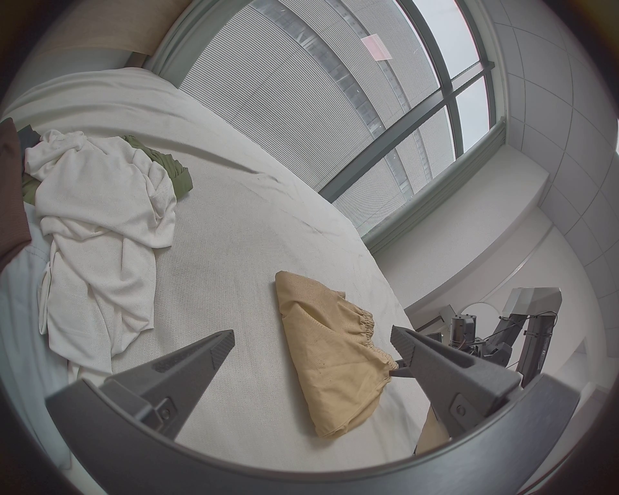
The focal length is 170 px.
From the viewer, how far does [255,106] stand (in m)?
0.806

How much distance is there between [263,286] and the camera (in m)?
0.263

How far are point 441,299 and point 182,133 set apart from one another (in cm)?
271.6

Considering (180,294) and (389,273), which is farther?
(389,273)

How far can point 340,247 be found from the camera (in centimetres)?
73.5

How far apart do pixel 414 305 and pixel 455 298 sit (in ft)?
2.166

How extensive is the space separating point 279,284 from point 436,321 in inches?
94.07

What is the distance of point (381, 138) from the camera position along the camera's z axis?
1179mm

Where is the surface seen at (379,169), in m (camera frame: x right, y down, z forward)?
(0.617, -0.682, 1.307)

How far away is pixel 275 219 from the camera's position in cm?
43.3

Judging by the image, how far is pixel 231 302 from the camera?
20.3 cm

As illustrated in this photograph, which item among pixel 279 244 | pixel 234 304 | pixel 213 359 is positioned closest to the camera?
pixel 213 359

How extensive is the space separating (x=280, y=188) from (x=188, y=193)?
1.364 ft

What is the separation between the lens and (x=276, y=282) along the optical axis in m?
0.271

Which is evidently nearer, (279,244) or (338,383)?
(338,383)

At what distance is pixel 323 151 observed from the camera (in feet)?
3.875

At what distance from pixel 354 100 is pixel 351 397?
1.501m

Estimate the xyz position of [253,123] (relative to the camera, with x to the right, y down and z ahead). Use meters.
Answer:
(-0.349, -0.784, 0.876)

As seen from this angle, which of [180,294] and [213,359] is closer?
[213,359]

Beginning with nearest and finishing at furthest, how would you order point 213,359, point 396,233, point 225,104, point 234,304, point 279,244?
point 213,359 < point 234,304 < point 279,244 < point 225,104 < point 396,233

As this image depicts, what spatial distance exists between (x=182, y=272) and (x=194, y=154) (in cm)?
32.0

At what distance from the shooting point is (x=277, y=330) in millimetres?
229

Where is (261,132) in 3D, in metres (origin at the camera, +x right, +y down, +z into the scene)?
(-0.306, -0.751, 0.933)
